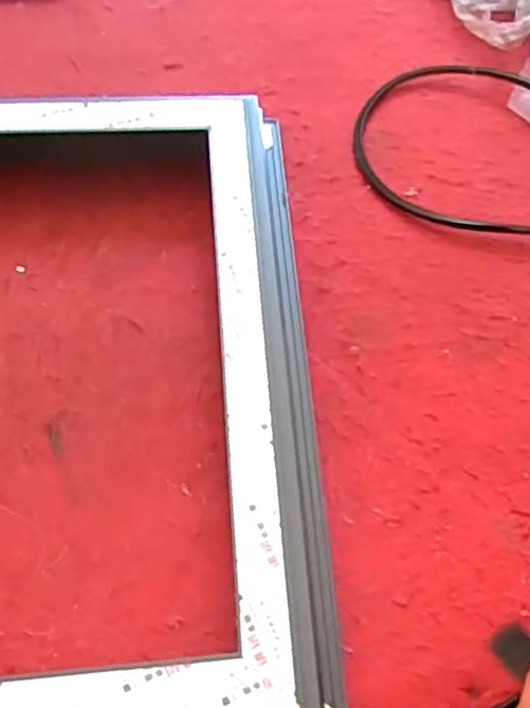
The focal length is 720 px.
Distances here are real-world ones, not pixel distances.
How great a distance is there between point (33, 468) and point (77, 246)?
21.5 centimetres

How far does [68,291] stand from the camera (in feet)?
2.126

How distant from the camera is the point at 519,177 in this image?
73.0cm

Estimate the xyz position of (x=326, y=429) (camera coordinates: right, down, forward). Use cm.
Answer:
(5.0, 6.2, 59.1)

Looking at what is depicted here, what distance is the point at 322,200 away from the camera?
2.336 ft

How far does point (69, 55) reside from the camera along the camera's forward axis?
0.790 m

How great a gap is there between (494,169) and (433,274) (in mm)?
152

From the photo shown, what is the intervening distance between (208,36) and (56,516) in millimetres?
549

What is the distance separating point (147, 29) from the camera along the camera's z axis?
82.5cm

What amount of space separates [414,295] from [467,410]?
0.120 meters

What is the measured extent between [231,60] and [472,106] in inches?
10.62

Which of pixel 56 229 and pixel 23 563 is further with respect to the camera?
pixel 56 229

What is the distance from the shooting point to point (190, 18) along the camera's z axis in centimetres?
83.8

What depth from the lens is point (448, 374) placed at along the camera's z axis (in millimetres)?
619

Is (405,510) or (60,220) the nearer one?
(405,510)

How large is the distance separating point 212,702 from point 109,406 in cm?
24.9

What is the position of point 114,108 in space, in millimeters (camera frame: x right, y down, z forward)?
(-137, -225, 673)

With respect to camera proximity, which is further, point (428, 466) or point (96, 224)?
point (96, 224)

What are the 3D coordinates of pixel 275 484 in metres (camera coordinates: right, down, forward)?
(0.008, 0.091, 0.504)

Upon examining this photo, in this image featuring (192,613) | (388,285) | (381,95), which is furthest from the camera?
(381,95)

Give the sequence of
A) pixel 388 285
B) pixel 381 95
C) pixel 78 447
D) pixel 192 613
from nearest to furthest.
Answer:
pixel 192 613 < pixel 78 447 < pixel 388 285 < pixel 381 95

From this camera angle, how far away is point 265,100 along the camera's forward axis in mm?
779

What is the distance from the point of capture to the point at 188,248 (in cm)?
67.9
